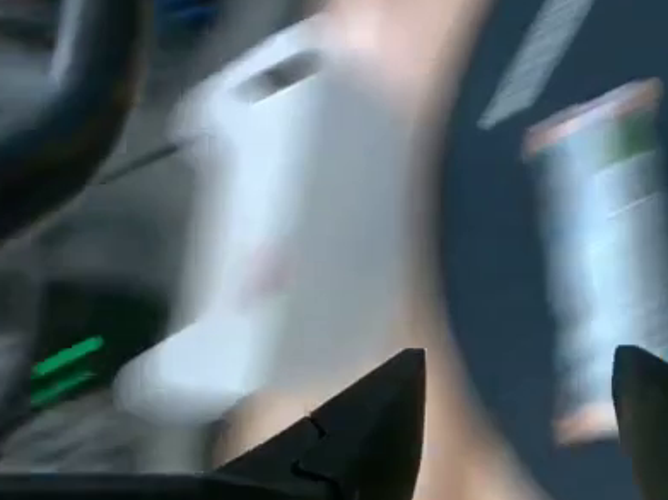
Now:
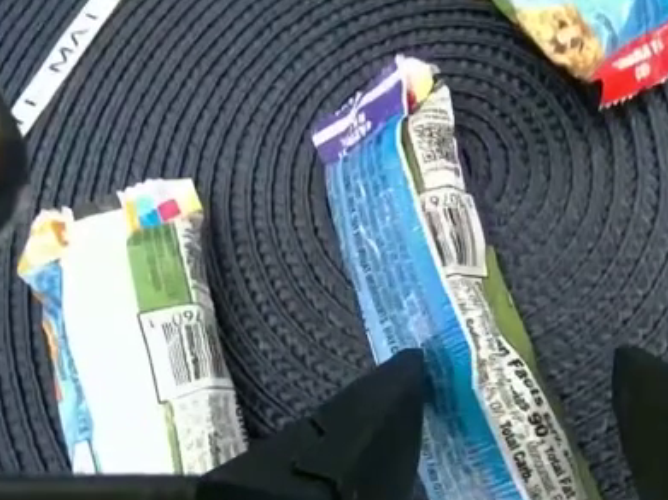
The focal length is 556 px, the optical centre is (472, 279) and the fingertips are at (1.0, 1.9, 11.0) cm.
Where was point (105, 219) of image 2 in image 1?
[594, 116]
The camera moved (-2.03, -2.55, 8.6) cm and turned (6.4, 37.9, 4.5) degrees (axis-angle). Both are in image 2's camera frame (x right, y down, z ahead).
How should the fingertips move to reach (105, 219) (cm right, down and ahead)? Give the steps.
In image 1: (594, 116)
Lens distortion: small
With the camera's turn undone = (594, 116) rotated by (-6.4, -37.9, -4.5) degrees = (196, 178)
Shift in x = 196 − 105 = 91 px
Pixels from centre = 196 − 472 = -276 px
Depth = (focal length × move right − pixels from centre × move ahead) / shift = (556 × (-2.03) − (-276) × 8.6) / 91 = (-1128.68 − (-2373.6)) / 91 = 1244.92 / 91 = 13.7 cm
Right of the camera = (x − centre x) × depth / focal length = (105 − 472) × 13.7 / 556 = -9.0 cm
Down from the camera = (y − centre y) × depth / focal length = (219 − 279) × 13.7 / 556 = -1.5 cm
From the fingertips = (right, down, depth) − fingertips = (-9.0, -1.5, 13.7) − (1.0, 1.9, 11.0) = (-10.0, -3.4, 2.7) cm
Between the fingers? no
